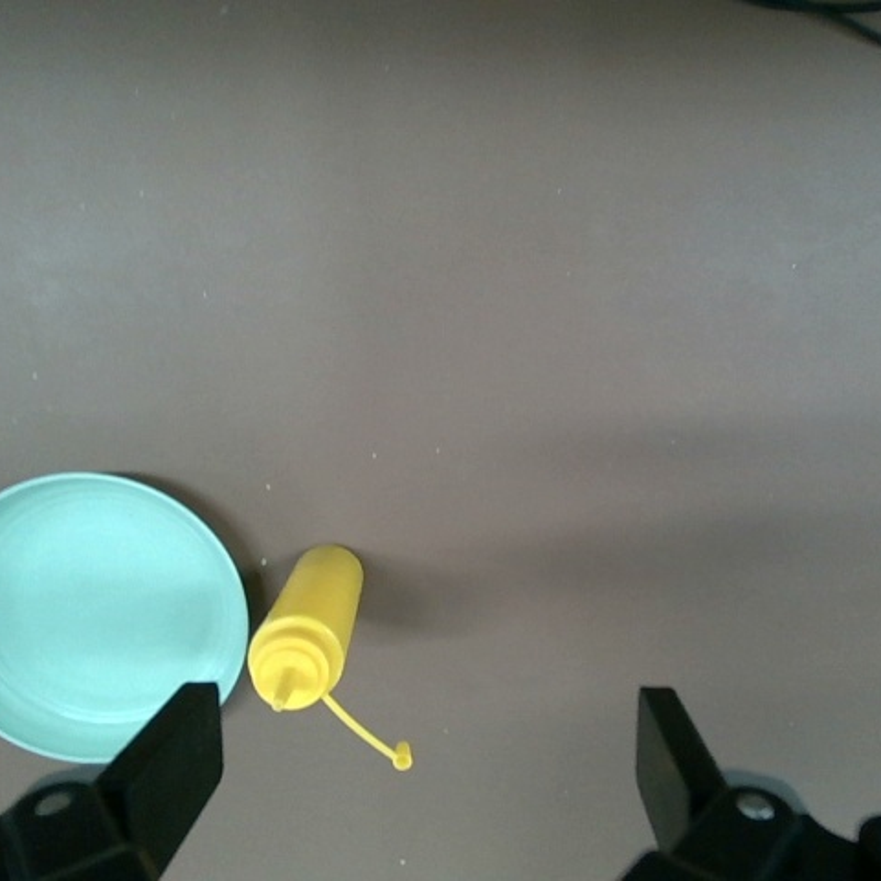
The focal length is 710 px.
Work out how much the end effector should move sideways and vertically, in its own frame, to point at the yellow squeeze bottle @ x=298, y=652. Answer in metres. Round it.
0.08 metres to the left, then 0.06 metres down
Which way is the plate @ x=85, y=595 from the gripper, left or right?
Left
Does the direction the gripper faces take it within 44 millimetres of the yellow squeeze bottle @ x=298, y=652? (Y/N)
N
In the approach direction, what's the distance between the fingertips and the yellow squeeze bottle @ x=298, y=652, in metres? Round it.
Around 0.18 metres
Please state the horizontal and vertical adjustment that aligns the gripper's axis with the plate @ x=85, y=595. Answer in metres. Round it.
0.25 metres to the left, then 0.08 metres down
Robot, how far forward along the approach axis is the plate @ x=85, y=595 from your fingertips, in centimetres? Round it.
Around 31 centimetres
